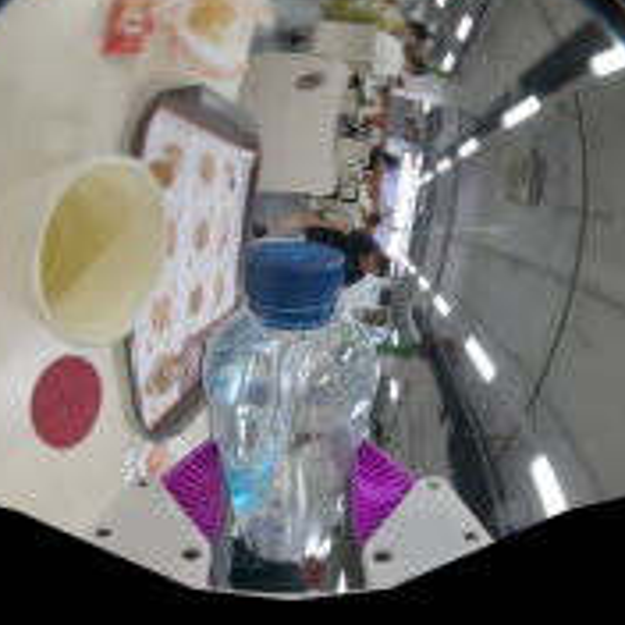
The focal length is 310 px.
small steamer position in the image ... not found
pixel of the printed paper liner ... x=193, y=225
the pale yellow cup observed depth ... 16 centimeters
